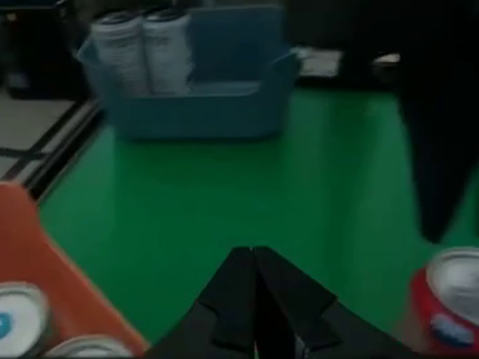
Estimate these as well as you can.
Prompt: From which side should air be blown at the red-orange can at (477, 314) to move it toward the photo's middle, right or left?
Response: right

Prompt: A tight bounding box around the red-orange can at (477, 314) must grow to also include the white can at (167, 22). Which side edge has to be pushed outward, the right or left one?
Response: left

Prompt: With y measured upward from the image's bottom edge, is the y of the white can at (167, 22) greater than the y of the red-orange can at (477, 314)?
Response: yes

